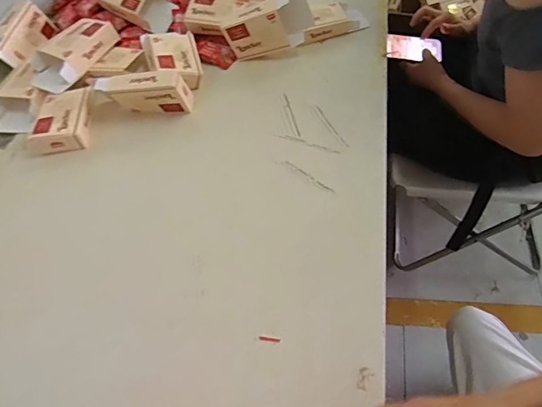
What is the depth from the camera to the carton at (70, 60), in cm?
70.7
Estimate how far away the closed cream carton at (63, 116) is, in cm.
66.2
